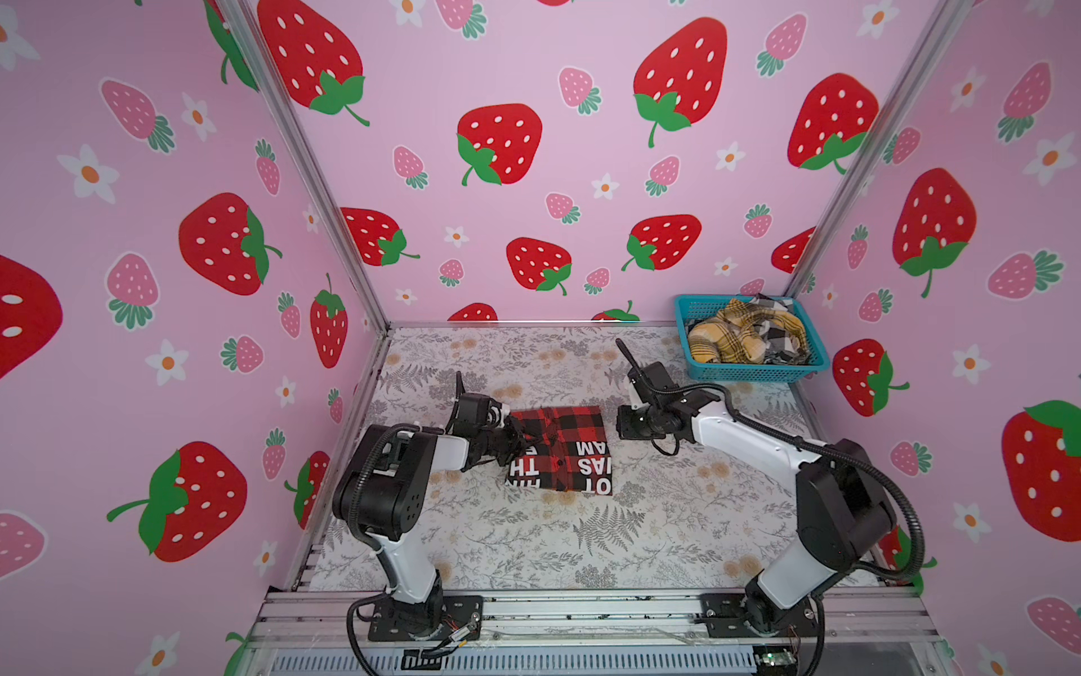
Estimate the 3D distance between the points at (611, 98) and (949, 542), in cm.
98.6
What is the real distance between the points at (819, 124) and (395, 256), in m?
1.014
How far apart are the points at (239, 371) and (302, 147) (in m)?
0.476
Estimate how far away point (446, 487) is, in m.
0.916
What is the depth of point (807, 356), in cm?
106.1
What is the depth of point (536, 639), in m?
0.737
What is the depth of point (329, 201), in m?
0.937
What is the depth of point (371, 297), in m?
1.164
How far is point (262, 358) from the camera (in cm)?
76.8
